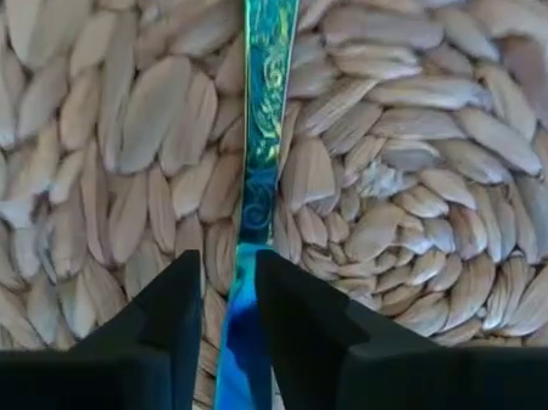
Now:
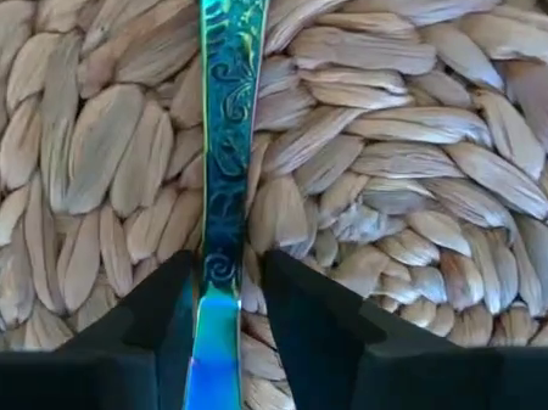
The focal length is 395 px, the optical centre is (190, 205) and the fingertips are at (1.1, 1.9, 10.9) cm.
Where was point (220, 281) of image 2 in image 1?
[255, 230]
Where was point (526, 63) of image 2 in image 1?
[519, 39]
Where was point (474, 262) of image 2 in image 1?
[478, 215]
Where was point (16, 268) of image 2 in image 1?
[71, 223]
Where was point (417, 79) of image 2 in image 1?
[427, 53]
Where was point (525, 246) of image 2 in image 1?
[522, 200]
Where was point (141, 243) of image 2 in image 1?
[185, 201]
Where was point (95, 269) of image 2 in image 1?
[142, 225]
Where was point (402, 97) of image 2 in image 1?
[414, 69]
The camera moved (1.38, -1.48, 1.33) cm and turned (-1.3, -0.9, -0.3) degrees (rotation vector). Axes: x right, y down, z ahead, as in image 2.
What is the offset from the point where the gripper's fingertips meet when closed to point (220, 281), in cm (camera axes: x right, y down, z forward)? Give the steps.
Same point in image 1: (255, 230)
Lens distortion: small
Corrected for the turn = (255, 230) rotated by (1.3, 0.9, 0.3) degrees = (261, 221)
Shift in y = 221 - 281 = -60 px
Pixels from centre = 221 - 205 = 16 px
Depth = (focal length * move down - pixels from centre * move ahead) / shift = (395 * (-1.48) - 16 * 1.33) / (-60) = (-584.6 - 21.28) / (-60) = -605.88 / (-60) = 10.1 cm
Right of the camera = (x - centre x) * depth / focal length = (220 - 190) * 10.1 / 395 = 0.8 cm
Down from the camera = (y - centre y) * depth / focal length = (281 - 205) * 10.1 / 395 = 1.9 cm
From the fingertips = (right, down, depth) - fingertips = (0.8, 1.9, 10.1) - (1.1, 1.9, 10.9) = (-0.3, 0.0, -0.8) cm
Between the fingers? yes
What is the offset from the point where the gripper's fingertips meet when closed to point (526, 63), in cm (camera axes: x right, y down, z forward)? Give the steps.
Same point in image 1: (519, 39)
Lens distortion: small
Corrected for the turn = (519, 39) rotated by (1.3, 0.9, 0.3) degrees = (534, 28)
Shift in y = 28 - 63 = -35 px
Pixels from centre = 28 - 205 = -177 px
Depth = (focal length * move down - pixels from centre * move ahead) / shift = (395 * (-1.48) - (-177) * 1.33) / (-35) = (-584.6 - (-235.41)) / (-35) = -349.19 / (-35) = 10.0 cm
Right of the camera = (x - centre x) * depth / focal length = (526 - 190) * 10.0 / 395 = 8.5 cm
Down from the camera = (y - centre y) * depth / focal length = (63 - 205) * 10.0 / 395 = -3.6 cm
From the fingertips = (right, down, depth) - fingertips = (8.5, -3.6, 10.0) - (1.1, 1.9, 10.9) = (7.4, -5.5, -0.9) cm
Between the fingers? no
